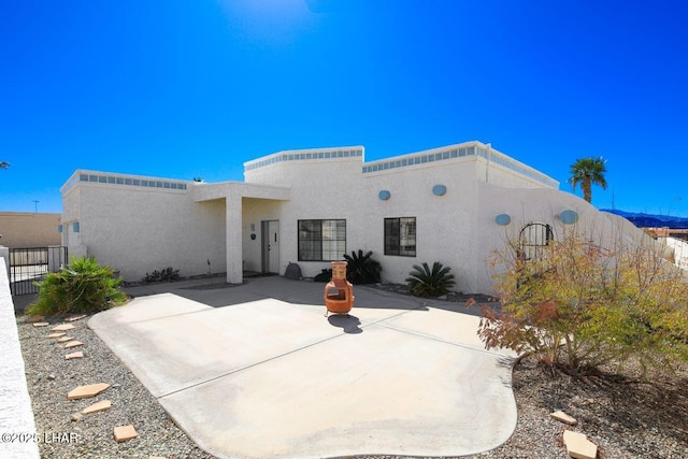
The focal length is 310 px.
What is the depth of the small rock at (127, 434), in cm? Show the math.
Edge pixels: (113, 437), (137, 432)
Actual span ≈ 22.2 cm
Span in the image = sqrt((137 - 113)^2 + (437 - 432)^2) = 25 px
Distance from the camera = focal length * actual span / span in the image = 310 * 22.2 / 25 = 275.3 cm
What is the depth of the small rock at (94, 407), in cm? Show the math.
Edge pixels: (80, 412), (111, 402)
Actual span ≈ 34.6 cm
Span in the image = sqrt((111 - 80)^2 + (412 - 402)^2) = 33 px
Distance from the camera = focal length * actual span / span in the image = 310 * 34.6 / 33 = 325.0 cm
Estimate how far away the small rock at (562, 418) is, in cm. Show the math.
Edge pixels: (552, 412), (576, 424)
Actual span ≈ 28.6 cm
Span in the image = sqrt((576 - 552)^2 + (424 - 412)^2) = 27 px
Distance from the camera = focal length * actual span / span in the image = 310 * 28.6 / 27 = 328.4 cm
